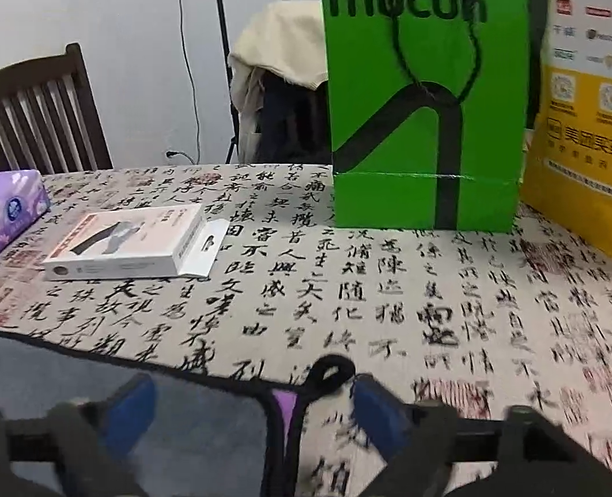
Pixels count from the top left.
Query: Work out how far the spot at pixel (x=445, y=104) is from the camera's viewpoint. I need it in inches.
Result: 12.6 in.
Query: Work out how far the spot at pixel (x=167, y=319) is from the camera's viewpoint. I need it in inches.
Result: 11.1 in.
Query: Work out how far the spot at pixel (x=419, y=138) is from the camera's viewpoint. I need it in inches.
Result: 13.3 in.
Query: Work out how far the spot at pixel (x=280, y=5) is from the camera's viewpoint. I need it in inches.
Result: 42.3 in.
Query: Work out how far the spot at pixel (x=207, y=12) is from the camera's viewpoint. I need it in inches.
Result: 55.0 in.
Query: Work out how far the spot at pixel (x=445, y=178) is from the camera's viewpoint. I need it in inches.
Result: 13.8 in.
